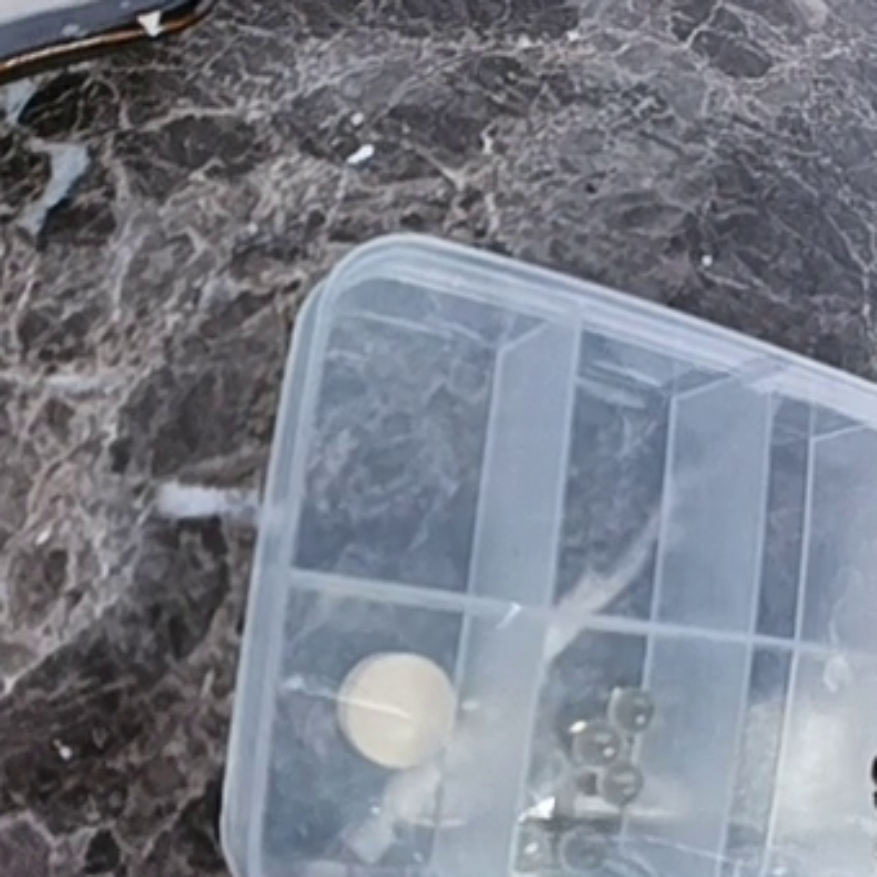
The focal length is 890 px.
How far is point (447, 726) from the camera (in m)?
0.098
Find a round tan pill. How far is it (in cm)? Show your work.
Pixel: (398, 702)
Edge pixels: (339, 710), (455, 710)
Span in pixels = 455 − 339 = 116 px
Actual span ≈ 1.3 cm
Depth = focal length × actual span / span in pixels = 890 × 1.3 / 116 = 10.0 cm
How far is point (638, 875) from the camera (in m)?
0.104
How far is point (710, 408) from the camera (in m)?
0.115
